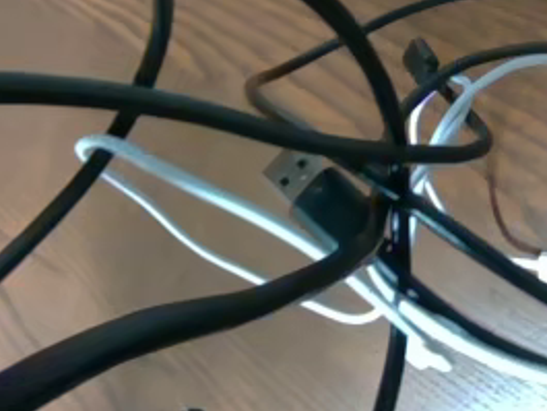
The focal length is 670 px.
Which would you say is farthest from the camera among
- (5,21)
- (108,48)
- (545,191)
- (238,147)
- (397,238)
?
(5,21)

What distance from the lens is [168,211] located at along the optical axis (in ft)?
1.549

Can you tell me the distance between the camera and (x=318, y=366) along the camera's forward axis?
372 mm

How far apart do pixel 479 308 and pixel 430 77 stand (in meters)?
0.117

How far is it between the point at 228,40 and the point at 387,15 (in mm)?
123

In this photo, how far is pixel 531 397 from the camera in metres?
0.286

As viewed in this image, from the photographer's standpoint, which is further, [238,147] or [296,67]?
[238,147]

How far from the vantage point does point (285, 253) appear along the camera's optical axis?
39.5 cm

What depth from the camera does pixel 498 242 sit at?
30.3 centimetres

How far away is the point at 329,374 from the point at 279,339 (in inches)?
1.60

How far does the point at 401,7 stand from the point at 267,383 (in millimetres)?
226

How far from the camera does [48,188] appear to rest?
0.574 m

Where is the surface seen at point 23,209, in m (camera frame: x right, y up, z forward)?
(-0.197, -0.004, 0.598)

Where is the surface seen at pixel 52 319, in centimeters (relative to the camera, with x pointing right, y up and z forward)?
(-16.5, -8.8, 55.7)

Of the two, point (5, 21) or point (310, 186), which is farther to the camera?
point (5, 21)

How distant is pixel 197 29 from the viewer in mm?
465

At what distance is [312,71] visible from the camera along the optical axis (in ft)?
1.284

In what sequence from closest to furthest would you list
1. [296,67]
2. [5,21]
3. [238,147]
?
[296,67], [238,147], [5,21]

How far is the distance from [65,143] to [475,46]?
354 mm

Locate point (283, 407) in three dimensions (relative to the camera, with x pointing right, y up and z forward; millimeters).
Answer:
(7, -116, 388)

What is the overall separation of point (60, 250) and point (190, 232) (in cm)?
14.9

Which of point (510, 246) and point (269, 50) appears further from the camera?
point (269, 50)

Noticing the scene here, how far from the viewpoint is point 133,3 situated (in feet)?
1.693
